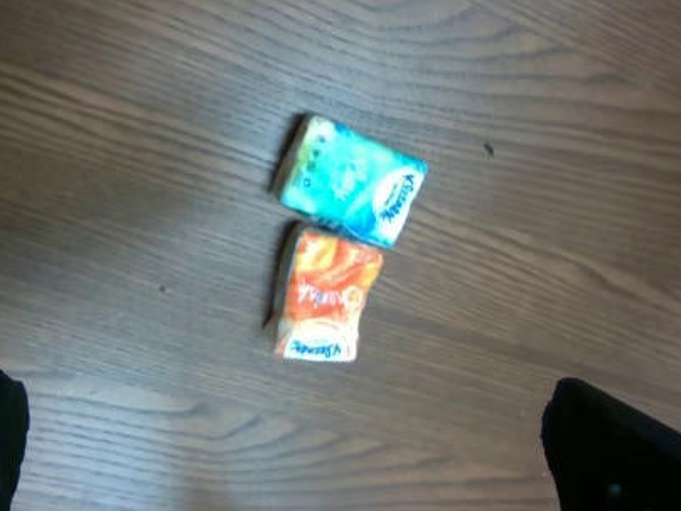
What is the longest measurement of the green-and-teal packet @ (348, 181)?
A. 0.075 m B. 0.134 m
A

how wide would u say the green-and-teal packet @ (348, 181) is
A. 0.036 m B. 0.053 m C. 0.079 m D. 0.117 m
B

